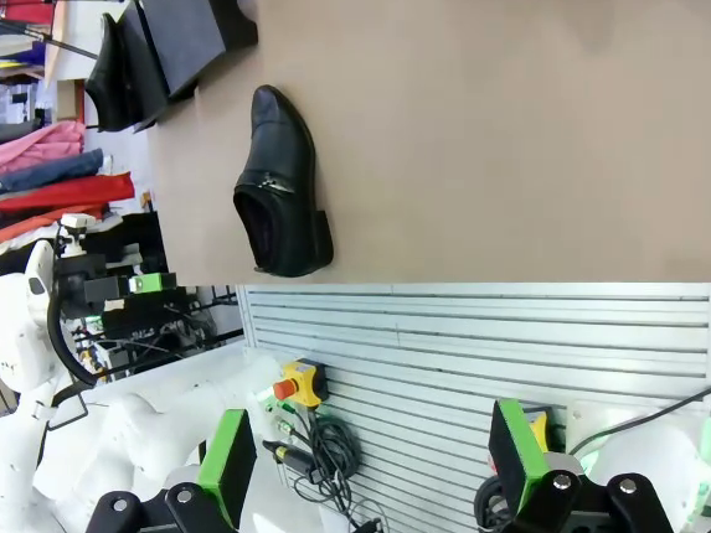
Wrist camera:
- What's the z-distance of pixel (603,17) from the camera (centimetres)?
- 29.5 cm
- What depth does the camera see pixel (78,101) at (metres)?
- 5.453 m
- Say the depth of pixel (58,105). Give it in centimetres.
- 524.0 cm
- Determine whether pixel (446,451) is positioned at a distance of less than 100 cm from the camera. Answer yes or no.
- yes
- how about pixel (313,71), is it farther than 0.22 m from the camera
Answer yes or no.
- yes
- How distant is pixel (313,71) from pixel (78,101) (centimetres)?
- 670.7 cm
